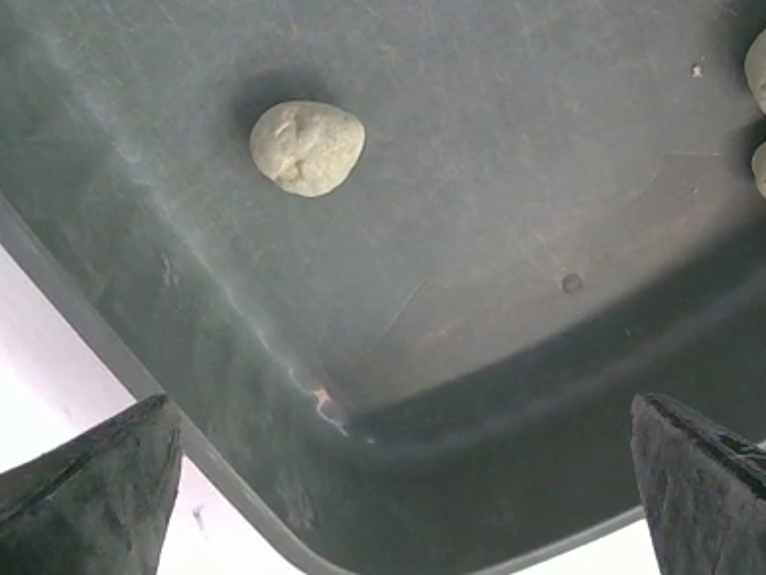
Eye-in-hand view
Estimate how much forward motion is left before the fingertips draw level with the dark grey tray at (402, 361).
9.0 cm
